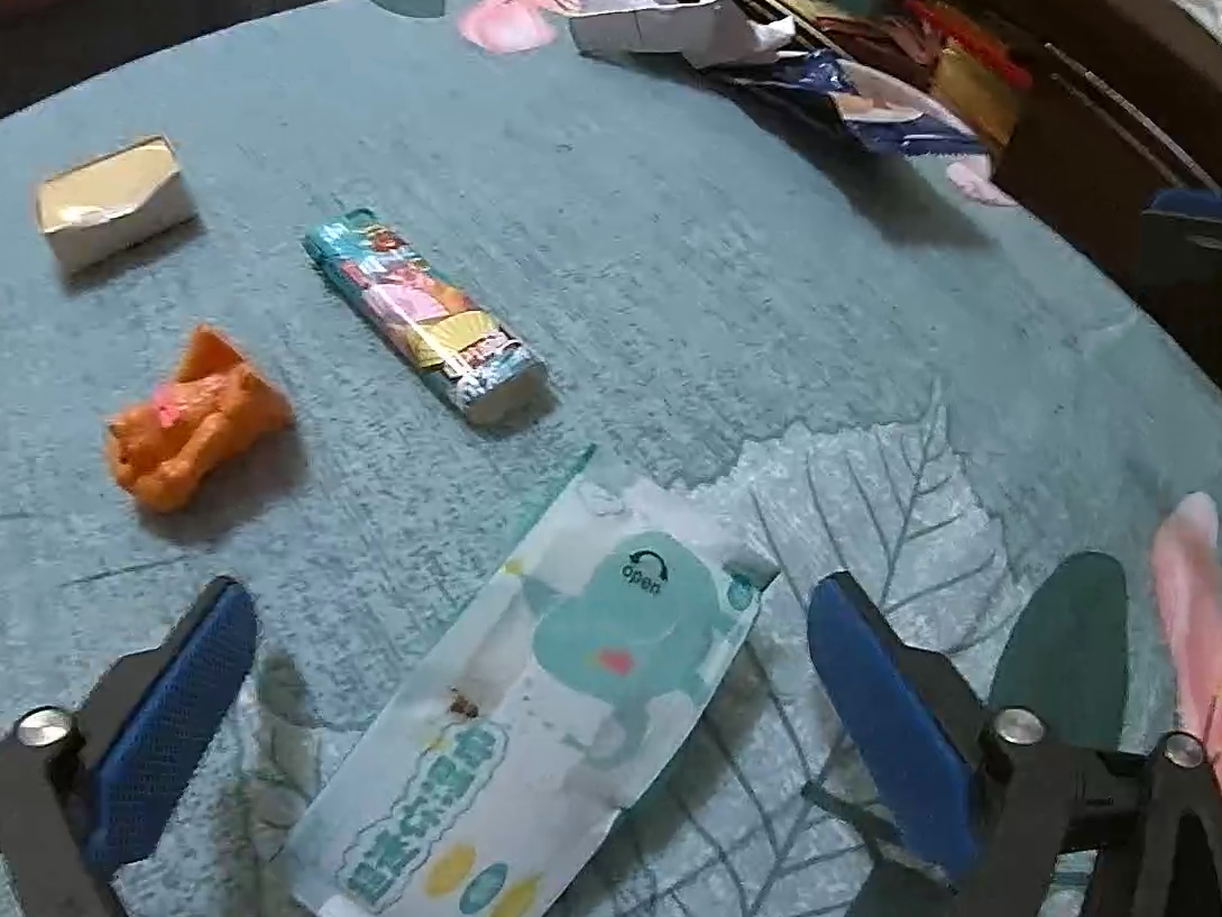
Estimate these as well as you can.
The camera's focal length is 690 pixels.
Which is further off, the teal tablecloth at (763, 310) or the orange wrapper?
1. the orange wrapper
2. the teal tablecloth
2
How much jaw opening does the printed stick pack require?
2.1 cm
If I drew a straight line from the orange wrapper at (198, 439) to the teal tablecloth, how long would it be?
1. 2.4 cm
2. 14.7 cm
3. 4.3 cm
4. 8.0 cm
2
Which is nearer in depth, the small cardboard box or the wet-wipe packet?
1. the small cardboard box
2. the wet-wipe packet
2
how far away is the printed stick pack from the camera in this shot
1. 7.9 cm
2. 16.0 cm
2
